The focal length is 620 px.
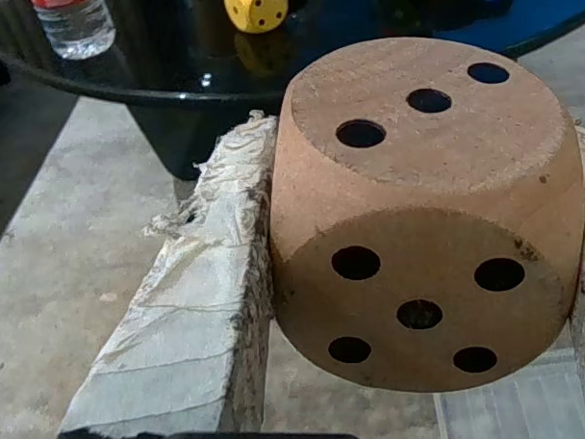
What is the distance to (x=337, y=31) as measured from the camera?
2.108 feet

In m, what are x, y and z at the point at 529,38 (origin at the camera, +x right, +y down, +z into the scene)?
(0.233, -0.177, 0.580)

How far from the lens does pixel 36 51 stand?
69.7 cm

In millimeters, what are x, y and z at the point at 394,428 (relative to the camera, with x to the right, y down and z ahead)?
(129, 260, 780)

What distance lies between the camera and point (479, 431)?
754mm

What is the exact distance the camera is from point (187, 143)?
110.0 cm

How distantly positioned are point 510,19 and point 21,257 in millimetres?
888

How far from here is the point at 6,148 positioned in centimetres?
134.5

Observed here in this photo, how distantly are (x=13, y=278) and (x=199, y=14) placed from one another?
605 millimetres

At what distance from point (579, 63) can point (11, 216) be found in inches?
46.32

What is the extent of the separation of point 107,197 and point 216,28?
591 mm

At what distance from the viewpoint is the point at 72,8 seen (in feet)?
2.074

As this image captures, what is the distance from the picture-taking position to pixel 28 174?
1274 millimetres

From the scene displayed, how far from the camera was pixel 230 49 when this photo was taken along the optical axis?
2.124 feet

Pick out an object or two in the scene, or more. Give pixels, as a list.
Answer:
- tan die (421,212)
